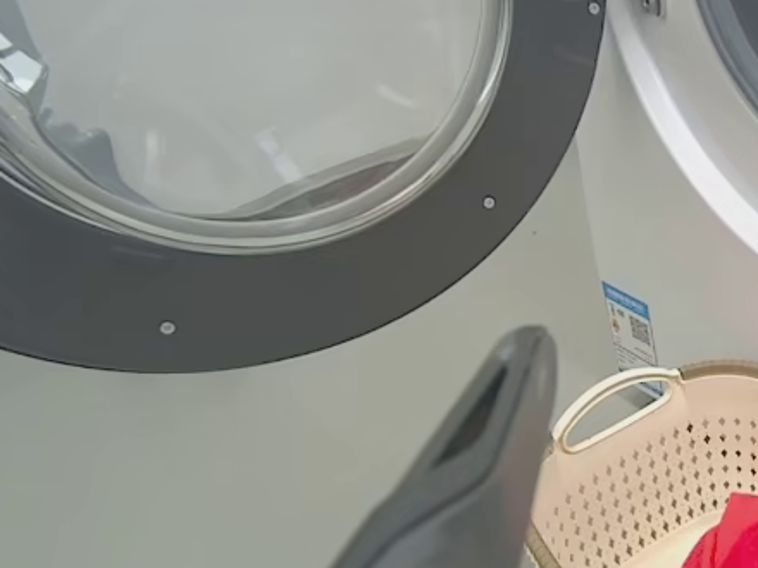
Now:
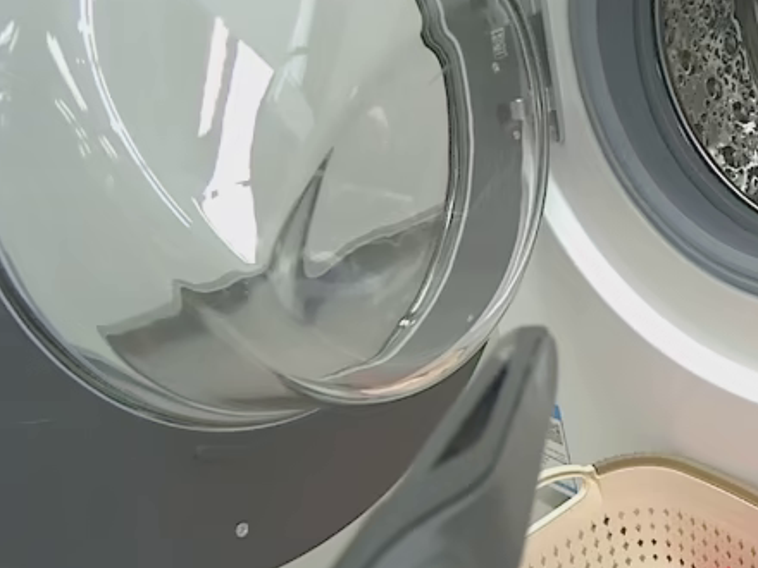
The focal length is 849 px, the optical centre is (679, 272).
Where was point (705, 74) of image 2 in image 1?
out of view
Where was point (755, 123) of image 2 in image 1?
out of view
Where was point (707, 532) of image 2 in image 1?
out of view
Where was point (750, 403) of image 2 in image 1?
out of view
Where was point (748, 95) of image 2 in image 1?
out of view
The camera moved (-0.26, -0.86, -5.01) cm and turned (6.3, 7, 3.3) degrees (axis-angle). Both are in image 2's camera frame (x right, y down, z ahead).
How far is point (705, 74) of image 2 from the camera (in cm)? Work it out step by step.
In image 1: out of view, so can't triangulate
Estimated depth ≈ 54.1 cm
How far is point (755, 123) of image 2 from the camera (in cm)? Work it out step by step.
In image 1: out of view, so can't triangulate
Estimated depth ≈ 53.2 cm
